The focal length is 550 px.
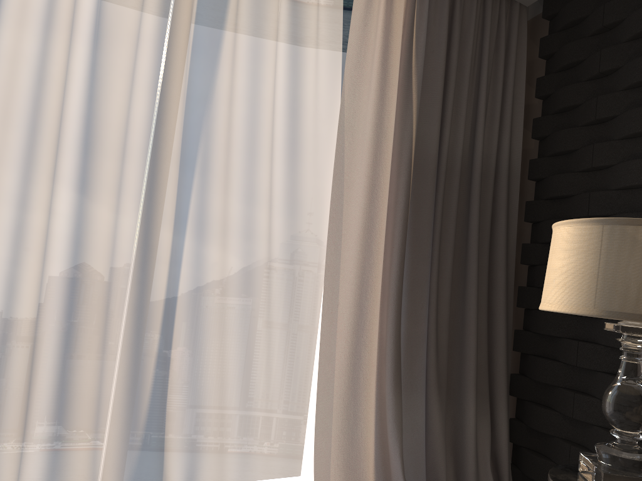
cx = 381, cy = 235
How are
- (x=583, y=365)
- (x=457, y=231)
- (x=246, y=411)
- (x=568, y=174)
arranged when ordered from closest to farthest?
(x=246, y=411), (x=583, y=365), (x=568, y=174), (x=457, y=231)

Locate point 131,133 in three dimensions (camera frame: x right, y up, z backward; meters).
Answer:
(-0.83, 0.34, -1.82)

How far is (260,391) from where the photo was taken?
2.00 metres

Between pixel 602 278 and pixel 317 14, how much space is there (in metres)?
1.52

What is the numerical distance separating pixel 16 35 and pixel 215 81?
582 millimetres

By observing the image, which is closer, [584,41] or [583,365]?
[583,365]

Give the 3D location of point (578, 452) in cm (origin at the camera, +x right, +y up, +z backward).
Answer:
(75, -83, -210)

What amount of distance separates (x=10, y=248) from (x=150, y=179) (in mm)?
444

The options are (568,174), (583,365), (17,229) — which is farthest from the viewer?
(568,174)

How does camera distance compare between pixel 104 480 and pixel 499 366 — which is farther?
pixel 499 366

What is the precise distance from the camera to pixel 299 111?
2109mm

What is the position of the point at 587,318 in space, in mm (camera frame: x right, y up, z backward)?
(819, -333, -2200)

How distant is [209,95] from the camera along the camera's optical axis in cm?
193

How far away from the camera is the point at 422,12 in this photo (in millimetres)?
2395

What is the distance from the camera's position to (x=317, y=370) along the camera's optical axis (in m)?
2.15

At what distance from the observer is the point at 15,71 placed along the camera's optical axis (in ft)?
5.27

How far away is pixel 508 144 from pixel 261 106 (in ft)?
4.01

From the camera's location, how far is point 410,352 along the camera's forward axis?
7.45ft

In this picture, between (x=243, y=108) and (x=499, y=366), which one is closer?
(x=243, y=108)

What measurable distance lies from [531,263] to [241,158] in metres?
1.35

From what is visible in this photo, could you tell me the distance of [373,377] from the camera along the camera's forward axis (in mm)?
2148

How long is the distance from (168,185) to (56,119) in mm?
364

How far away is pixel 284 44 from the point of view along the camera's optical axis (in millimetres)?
2134
